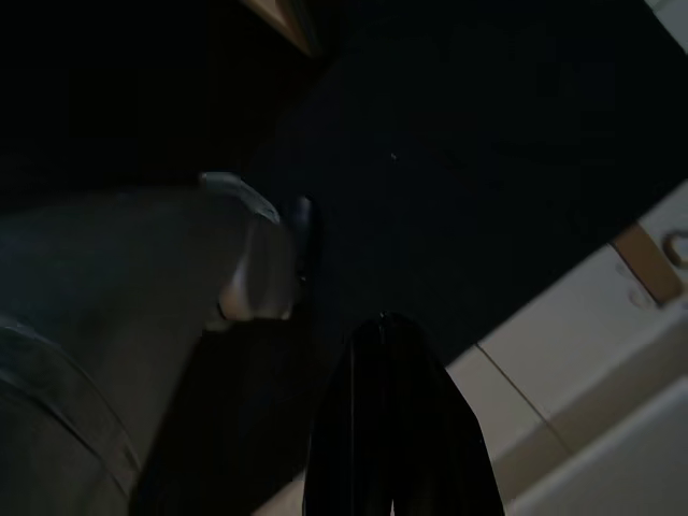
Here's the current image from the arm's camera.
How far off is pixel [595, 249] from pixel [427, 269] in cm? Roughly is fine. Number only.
23
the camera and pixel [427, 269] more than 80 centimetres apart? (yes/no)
No
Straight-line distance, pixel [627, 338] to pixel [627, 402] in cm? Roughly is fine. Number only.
9
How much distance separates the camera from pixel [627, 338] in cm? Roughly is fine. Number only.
62
